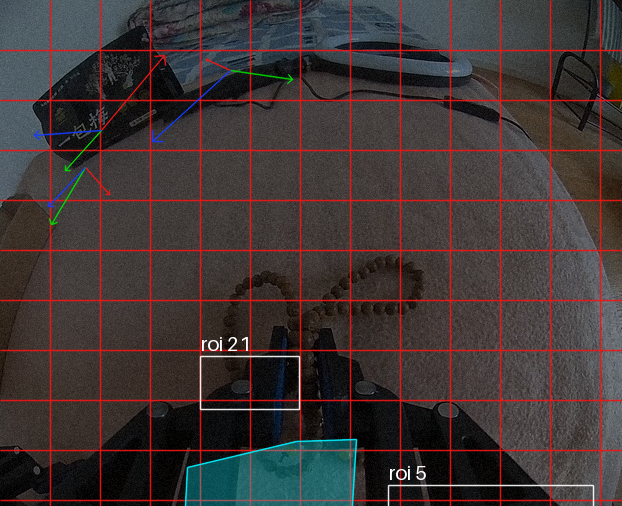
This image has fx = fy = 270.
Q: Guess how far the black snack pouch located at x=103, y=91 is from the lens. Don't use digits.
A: twenty-six centimetres
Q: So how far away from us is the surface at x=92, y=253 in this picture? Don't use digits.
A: twenty centimetres
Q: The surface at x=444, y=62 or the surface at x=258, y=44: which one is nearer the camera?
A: the surface at x=444, y=62
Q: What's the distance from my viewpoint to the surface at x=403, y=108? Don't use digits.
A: twenty-five centimetres
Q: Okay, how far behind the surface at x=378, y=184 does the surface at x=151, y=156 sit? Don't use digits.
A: seven centimetres
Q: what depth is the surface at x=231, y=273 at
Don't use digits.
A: seventeen centimetres
